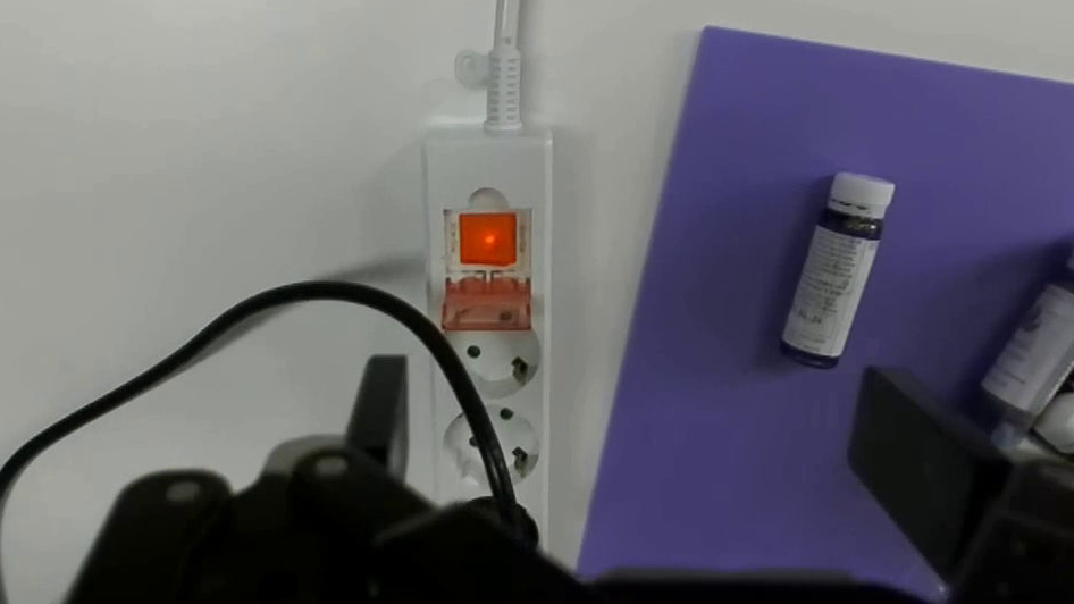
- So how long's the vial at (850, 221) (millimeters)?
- 79 millimeters or so.
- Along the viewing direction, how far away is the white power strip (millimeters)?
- Its depth is about 306 millimeters.
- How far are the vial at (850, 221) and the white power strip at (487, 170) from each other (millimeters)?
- That's roughly 144 millimeters.
